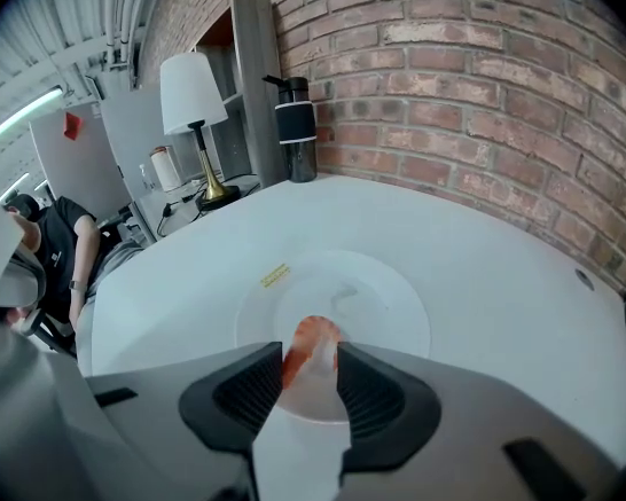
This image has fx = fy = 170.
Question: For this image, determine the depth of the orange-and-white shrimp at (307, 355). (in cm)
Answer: 10.9

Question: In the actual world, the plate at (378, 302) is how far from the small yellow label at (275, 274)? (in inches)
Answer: 3.8

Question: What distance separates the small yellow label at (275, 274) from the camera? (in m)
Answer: 0.163

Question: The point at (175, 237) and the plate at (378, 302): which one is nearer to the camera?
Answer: plate at (378, 302)

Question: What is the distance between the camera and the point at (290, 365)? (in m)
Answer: 0.105

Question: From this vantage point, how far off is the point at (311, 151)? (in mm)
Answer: 394

